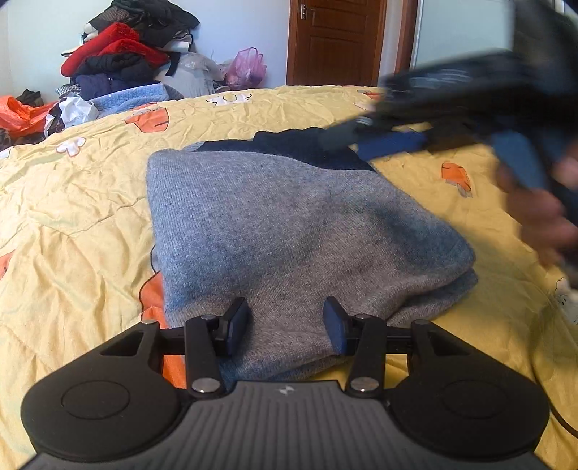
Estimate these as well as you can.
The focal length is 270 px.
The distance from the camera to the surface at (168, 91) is 0.701 metres.
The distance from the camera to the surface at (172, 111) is 0.455 metres.
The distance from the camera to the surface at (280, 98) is 0.532 metres.
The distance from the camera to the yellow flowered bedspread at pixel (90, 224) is 0.221 metres.
